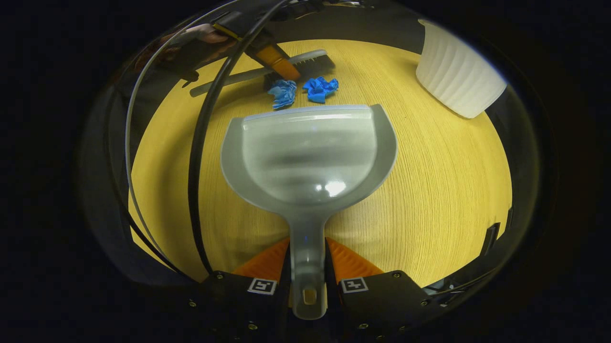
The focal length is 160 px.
What distance separates the spot at (x=399, y=87) from the camera (cm)? -> 20.5 centimeters
Measure the spot at (x=408, y=187) to the spot at (x=312, y=108), straight line. Report lengths in cm. -> 16.6 centimeters
What is the depth separation between the spot at (x=382, y=172) and the spot at (x=348, y=117), the farther of the two (cm)? -> 3.4 centimeters
Verify: the spot at (x=312, y=108) has smaller depth from the camera than the spot at (x=257, y=65). Return a boolean. -> True
Where along the depth axis is the spot at (x=351, y=140), counting from the camera (cm)? -> 17.0 centimeters
